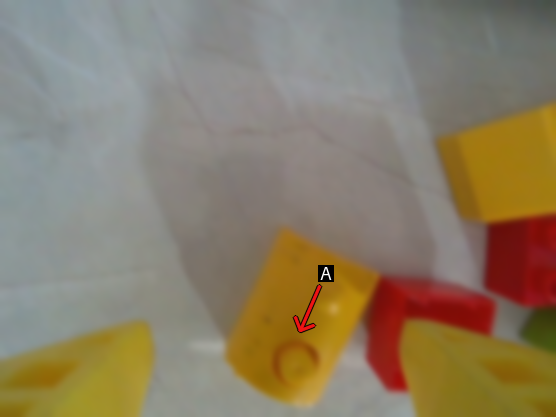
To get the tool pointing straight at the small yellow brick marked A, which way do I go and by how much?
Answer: right by 7 millimetres; up by 1 millimetre
